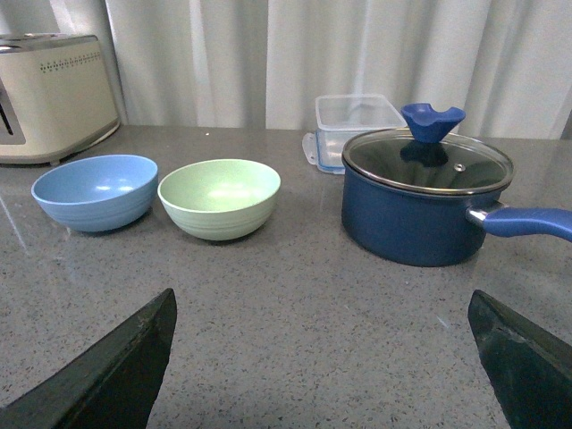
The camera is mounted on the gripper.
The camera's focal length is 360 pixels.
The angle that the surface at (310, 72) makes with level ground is 88°.
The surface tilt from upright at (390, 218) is 5°.
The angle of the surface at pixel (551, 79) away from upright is 4°.
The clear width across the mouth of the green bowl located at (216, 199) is 0.121 meters.
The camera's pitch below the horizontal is 30°.
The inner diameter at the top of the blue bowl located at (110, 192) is 0.124 meters.
